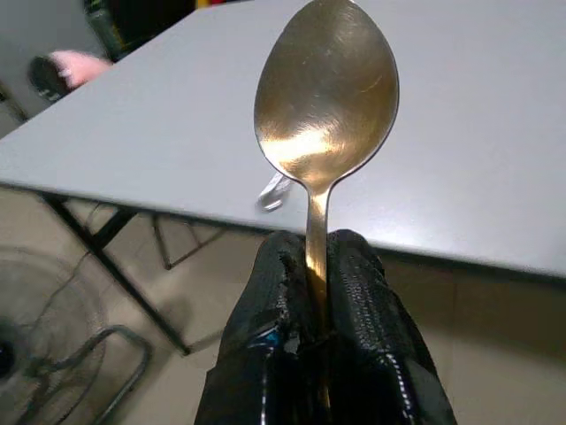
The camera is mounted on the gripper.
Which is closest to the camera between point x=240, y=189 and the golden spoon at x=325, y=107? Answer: golden spoon at x=325, y=107
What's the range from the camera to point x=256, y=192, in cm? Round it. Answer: 30
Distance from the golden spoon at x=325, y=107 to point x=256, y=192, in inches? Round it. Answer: 8
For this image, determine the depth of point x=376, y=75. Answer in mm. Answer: 111
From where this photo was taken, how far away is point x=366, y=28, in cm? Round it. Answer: 11
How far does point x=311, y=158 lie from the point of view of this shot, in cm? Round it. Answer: 11
